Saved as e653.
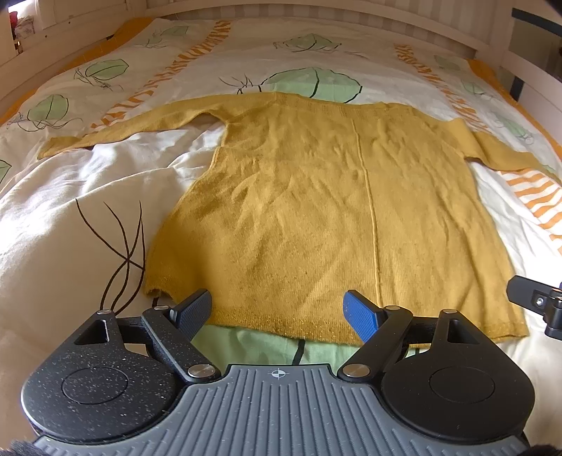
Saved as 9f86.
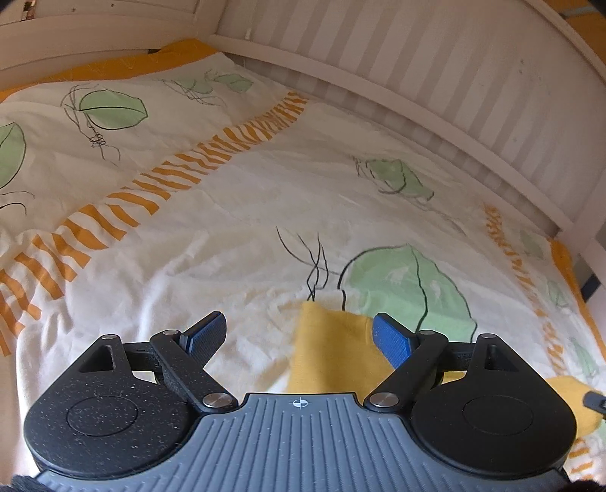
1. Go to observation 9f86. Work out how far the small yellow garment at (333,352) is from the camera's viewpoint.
Approximately 10.1 inches.
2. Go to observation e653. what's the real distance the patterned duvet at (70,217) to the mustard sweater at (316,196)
That's roughly 9.1 inches.
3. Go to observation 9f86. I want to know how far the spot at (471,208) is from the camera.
Around 31.5 inches.
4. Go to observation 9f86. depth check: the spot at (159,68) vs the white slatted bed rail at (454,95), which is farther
I'd go with the white slatted bed rail at (454,95).
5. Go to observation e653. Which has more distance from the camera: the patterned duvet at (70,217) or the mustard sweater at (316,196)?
The more distant is the mustard sweater.
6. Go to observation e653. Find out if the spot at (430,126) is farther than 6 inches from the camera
Yes.
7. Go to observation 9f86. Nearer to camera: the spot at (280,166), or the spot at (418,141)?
The spot at (280,166).
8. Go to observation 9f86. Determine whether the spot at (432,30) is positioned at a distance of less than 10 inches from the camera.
No.
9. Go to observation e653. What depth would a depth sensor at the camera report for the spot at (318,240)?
It's about 9.2 inches away.
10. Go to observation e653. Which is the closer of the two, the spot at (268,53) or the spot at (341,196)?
The spot at (341,196), by the look of it.
